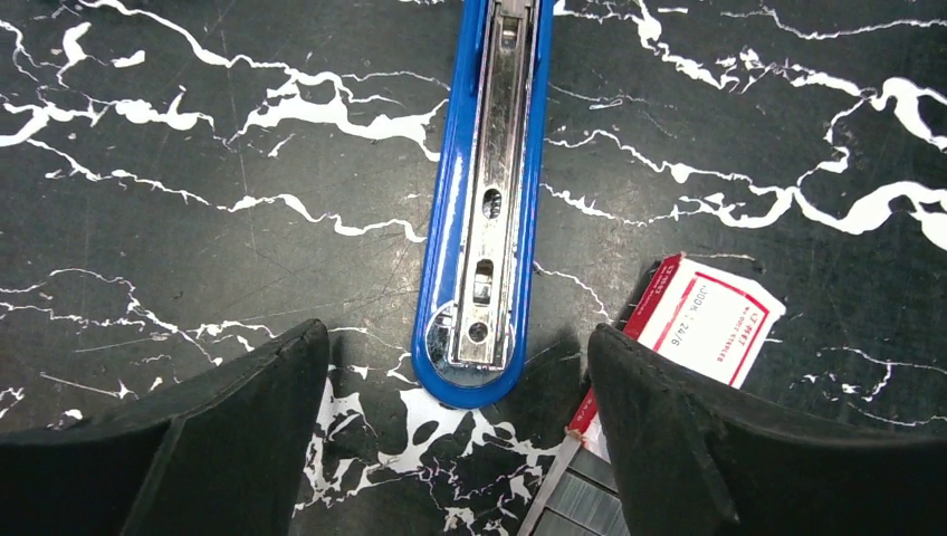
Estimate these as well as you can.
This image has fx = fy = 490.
Right now, the grey tray at pixel (581,505) is 70 mm from the gripper tips.
In the left-right direction, the staples at pixel (706,321) is displaced from the claw by 73 mm to the right.
